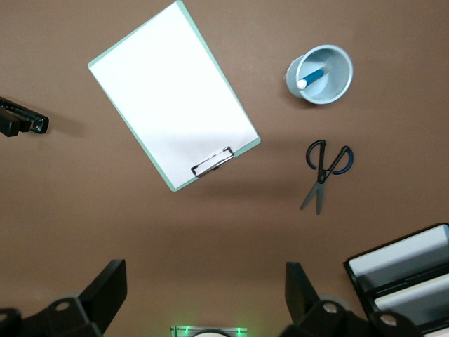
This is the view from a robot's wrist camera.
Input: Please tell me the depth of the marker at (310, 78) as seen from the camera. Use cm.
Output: 44.7
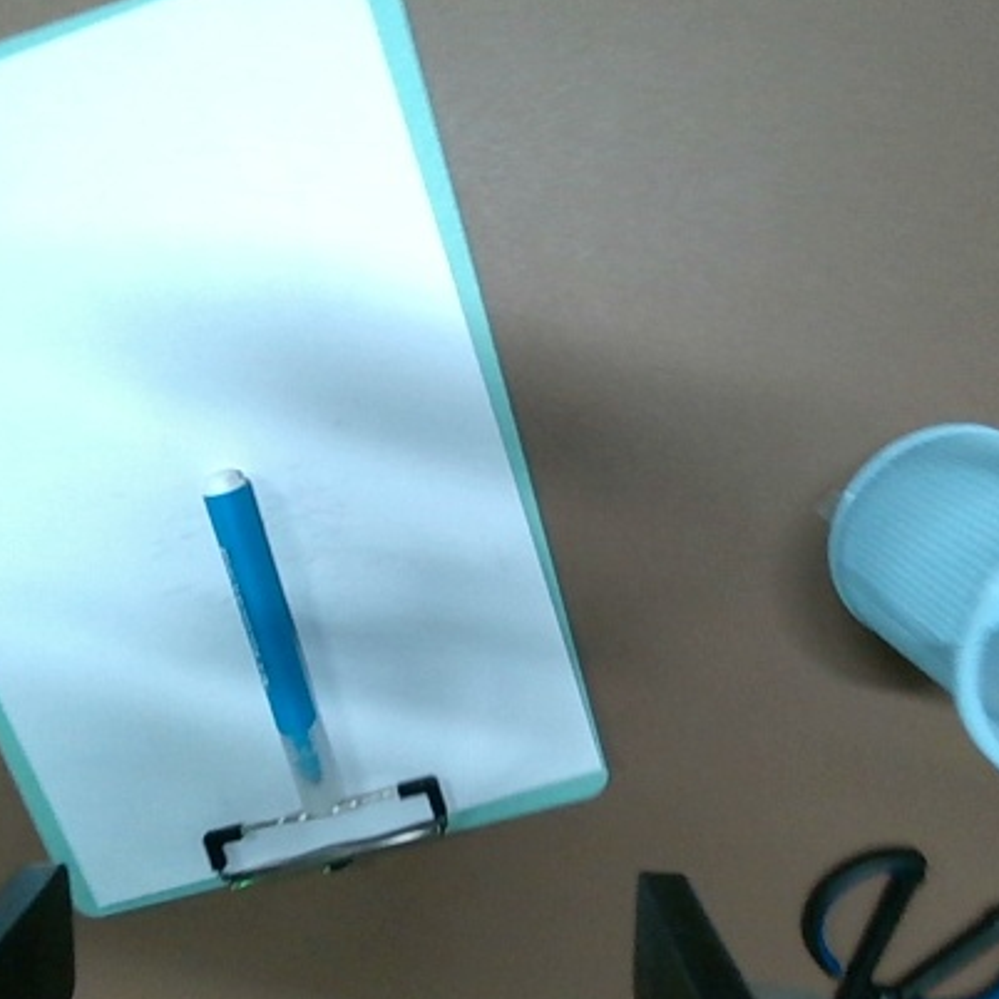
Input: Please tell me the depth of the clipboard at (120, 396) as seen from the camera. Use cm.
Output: 33.1
